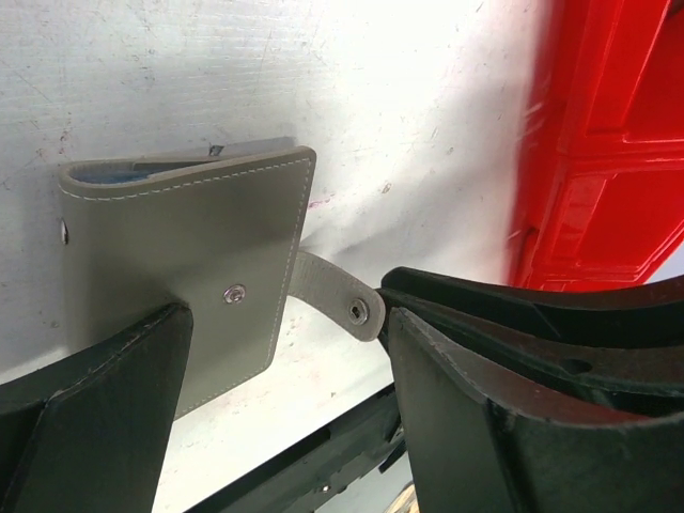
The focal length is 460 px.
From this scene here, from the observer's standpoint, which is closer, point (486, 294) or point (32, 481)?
point (32, 481)

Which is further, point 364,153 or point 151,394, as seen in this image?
point 364,153

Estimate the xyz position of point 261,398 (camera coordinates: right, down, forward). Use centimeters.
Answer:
(-4.3, 7.5, 24.2)

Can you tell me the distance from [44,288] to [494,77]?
0.202m

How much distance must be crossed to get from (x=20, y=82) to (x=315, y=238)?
12.1 centimetres

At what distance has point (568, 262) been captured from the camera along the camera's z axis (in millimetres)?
344

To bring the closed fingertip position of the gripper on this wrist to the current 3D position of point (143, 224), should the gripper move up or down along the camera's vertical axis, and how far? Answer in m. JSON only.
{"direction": "up", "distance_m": 0.027}

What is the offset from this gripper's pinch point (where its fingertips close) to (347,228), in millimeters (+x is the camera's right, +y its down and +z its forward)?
(20, -31, 58)

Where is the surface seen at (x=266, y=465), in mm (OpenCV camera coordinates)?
(-52, 144, 313)

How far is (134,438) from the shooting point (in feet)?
0.327

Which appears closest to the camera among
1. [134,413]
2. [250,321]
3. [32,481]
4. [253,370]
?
[32,481]

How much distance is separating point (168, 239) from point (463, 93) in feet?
0.484

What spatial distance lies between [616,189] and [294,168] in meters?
0.316

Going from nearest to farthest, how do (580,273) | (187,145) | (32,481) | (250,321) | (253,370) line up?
(32,481) → (187,145) → (250,321) → (253,370) → (580,273)

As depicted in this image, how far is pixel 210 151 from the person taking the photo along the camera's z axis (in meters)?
0.133

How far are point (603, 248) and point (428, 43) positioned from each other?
24.2 centimetres

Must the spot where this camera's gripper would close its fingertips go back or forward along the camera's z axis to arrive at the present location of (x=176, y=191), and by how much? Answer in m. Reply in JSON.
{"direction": "back", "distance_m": 0.029}

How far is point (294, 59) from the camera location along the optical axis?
13.6 cm

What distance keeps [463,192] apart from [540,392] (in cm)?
19.6

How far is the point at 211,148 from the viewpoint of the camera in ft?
0.435

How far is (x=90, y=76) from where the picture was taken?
0.100 m

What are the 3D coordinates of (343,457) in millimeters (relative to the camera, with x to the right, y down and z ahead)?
(1, 176, 402)

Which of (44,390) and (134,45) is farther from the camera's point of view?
(134,45)

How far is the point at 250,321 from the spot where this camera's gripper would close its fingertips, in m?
0.033

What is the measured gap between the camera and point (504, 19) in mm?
199

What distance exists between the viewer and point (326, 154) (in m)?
0.169

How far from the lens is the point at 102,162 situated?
0.367 feet
